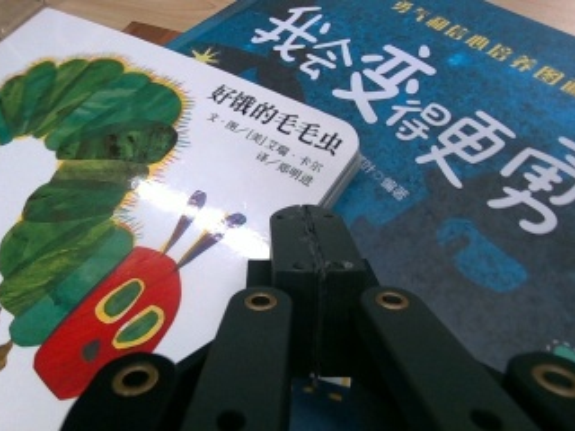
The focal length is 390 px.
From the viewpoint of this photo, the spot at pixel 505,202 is 11.3 cm away.
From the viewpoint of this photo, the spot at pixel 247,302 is 6.6 cm away.
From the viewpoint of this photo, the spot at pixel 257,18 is 17.9 cm away.
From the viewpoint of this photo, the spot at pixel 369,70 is 14.9 cm away.
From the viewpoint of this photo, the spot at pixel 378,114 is 13.8 cm away.
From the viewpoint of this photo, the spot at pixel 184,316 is 9.0 cm away.
